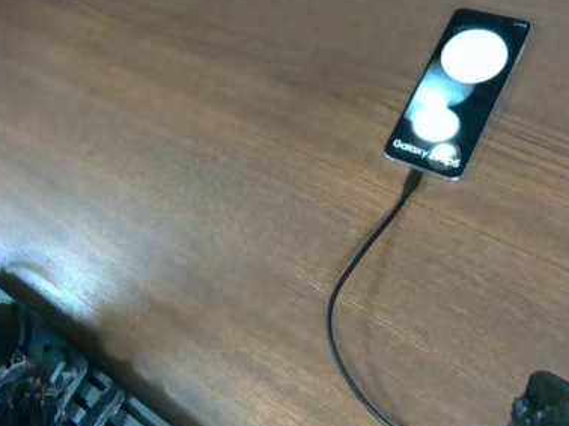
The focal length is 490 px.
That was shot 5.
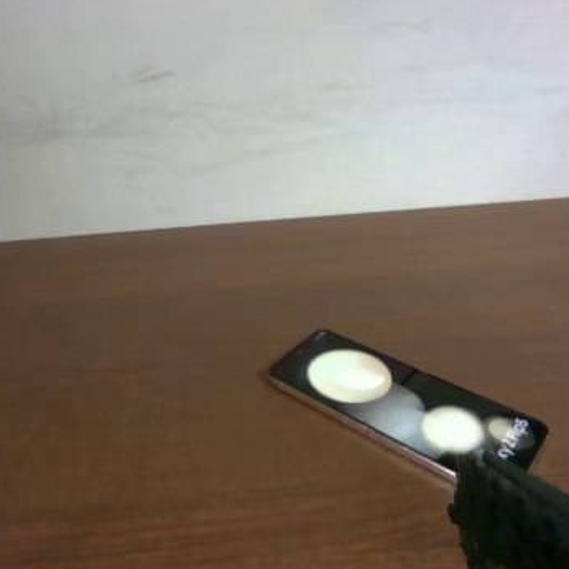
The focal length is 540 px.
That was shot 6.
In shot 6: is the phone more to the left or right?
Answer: right
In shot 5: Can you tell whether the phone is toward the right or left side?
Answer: right
